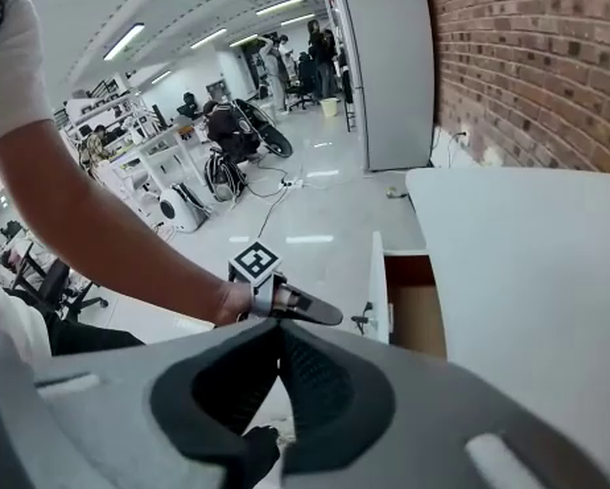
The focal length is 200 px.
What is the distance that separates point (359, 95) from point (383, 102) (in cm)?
17.5

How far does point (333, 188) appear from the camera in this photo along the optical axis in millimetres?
1573

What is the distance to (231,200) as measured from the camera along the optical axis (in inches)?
70.15

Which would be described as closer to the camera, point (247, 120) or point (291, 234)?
point (291, 234)

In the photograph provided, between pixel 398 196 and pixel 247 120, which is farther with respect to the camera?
pixel 247 120

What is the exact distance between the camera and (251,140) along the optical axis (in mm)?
2204

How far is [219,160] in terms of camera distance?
1.685 meters

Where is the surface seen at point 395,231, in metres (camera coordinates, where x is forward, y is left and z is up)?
(1.172, -0.546, 0.068)

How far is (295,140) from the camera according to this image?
96.79 inches

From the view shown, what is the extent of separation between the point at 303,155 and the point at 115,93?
215.10 inches

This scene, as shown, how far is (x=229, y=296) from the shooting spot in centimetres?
26.7

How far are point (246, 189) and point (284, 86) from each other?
316.1cm

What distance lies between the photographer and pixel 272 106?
10.118ft

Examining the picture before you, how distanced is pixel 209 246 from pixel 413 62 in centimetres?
194.6

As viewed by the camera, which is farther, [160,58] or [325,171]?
[160,58]

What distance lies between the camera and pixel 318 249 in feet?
3.972

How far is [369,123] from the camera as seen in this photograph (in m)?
1.305

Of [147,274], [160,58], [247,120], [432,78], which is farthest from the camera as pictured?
[160,58]

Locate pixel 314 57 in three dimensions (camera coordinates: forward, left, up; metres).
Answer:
(2.973, -0.316, 3.643)

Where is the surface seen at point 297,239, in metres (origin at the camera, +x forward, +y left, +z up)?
(1.291, 0.046, 0.029)

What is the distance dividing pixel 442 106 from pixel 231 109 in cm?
206.8

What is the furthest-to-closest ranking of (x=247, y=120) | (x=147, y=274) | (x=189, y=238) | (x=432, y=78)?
(x=247, y=120) → (x=189, y=238) → (x=432, y=78) → (x=147, y=274)

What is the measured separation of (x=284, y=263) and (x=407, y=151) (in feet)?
4.246
